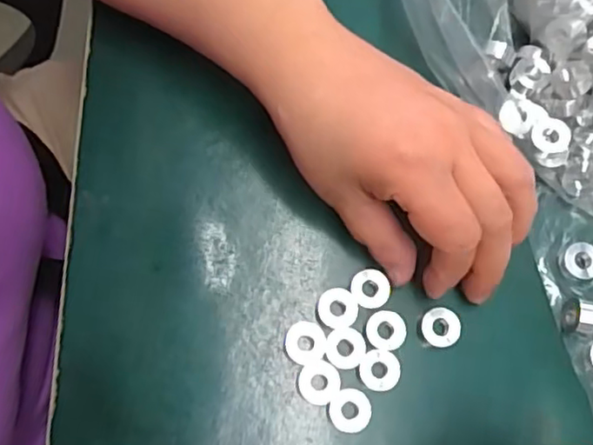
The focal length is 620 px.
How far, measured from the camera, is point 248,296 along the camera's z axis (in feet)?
0.94

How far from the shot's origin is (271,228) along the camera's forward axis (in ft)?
0.97

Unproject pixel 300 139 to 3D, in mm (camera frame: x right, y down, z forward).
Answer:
(2, -36, 264)

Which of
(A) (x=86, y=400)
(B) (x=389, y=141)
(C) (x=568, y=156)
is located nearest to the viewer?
(B) (x=389, y=141)

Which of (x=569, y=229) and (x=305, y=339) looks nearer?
(x=305, y=339)

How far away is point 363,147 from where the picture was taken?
0.24 meters

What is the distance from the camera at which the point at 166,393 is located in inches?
10.71

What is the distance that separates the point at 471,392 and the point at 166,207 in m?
0.17

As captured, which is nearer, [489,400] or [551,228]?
[489,400]

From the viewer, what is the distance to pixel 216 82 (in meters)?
0.31

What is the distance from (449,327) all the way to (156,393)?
135 mm

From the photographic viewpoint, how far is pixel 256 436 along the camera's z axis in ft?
0.89

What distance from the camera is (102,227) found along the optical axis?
29.0 centimetres

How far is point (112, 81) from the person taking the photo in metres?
0.31

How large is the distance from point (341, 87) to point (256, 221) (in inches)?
3.20

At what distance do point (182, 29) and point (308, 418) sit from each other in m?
0.19

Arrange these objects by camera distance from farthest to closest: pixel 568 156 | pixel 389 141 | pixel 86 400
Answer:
pixel 568 156, pixel 86 400, pixel 389 141

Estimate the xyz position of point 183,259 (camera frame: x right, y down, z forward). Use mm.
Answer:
(-53, 17, 287)

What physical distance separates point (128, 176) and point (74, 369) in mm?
91

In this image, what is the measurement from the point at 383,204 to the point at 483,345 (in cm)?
8.4

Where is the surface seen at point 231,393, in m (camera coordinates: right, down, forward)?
(-0.029, 0.076, 0.275)

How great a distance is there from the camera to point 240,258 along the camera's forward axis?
291 millimetres

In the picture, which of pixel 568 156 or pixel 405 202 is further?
pixel 568 156
